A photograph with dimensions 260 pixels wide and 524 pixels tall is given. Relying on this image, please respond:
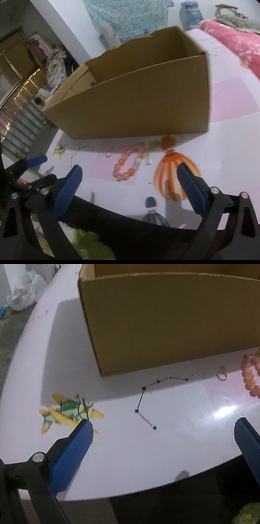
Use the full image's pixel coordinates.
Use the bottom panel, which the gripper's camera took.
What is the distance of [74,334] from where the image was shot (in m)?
0.24

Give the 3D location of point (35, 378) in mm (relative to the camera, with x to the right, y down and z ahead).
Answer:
(-121, -16, 203)

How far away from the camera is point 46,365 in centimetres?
21.3

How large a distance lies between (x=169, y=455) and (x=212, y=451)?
41mm

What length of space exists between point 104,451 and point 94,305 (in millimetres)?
122

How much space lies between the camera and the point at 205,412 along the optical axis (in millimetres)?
166

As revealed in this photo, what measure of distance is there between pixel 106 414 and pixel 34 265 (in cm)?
201.4

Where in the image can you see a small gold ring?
(221,376)

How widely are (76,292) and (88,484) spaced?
13.57 inches

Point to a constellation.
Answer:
[144, 388]

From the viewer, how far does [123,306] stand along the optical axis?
12.4 cm

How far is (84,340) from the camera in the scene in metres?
0.23

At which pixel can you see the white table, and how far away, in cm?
(111, 460), 15.1 cm

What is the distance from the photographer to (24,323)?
1.09m

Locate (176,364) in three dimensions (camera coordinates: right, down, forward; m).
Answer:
(0.055, -0.035, 0.200)

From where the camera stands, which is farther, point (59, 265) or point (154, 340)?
point (59, 265)

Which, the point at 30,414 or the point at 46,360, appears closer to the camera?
the point at 30,414

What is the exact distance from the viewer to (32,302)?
1224mm

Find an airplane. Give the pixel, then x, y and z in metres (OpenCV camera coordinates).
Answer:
[68, 415], at (-0.064, 0.023, 0.175)

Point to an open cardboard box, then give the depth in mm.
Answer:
(186,327), 153 mm

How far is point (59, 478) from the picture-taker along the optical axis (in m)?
0.07

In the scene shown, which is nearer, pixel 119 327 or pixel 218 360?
pixel 119 327
